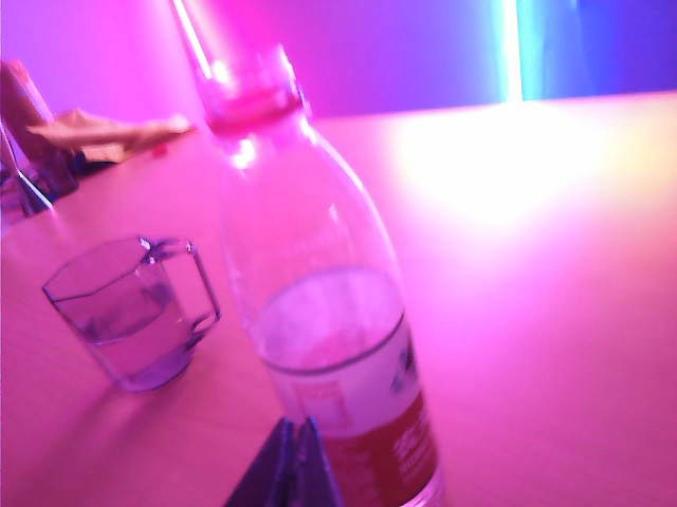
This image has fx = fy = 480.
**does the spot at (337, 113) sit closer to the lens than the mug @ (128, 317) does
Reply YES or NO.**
NO

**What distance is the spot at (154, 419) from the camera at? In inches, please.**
14.0 in

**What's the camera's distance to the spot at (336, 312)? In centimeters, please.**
17.1 cm

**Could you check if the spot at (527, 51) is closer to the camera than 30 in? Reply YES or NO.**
NO

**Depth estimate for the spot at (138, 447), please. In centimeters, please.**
33.8 cm

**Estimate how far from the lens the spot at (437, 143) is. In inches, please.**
26.3 in

